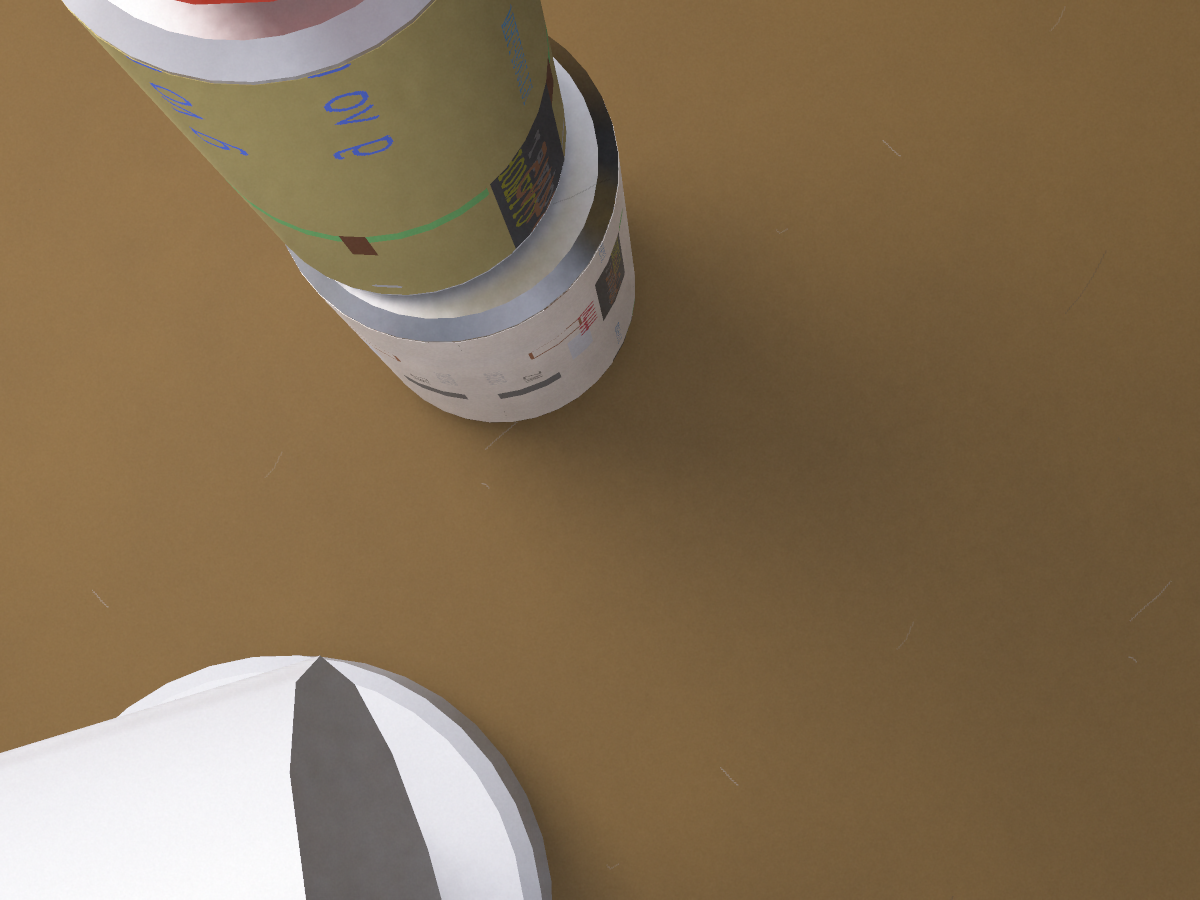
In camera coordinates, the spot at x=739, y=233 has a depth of 17 in.
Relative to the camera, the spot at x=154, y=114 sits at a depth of 18 in.
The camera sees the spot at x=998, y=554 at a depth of 16 in.
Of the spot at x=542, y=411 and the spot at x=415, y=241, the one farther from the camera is the spot at x=542, y=411.
